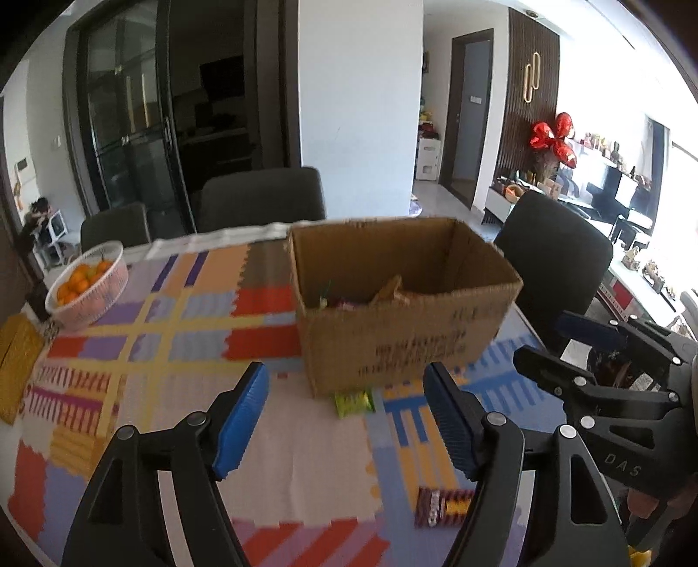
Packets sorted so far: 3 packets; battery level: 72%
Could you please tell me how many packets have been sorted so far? So far, 3 packets have been sorted.
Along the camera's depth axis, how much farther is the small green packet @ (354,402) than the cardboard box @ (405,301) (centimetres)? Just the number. 7.6
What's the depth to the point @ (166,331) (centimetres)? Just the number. 37.5
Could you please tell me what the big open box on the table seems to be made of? Brown cardboard
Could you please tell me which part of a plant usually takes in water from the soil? The roots
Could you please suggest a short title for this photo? Gripper at a colourful dining table
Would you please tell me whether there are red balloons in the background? Yes, there are.
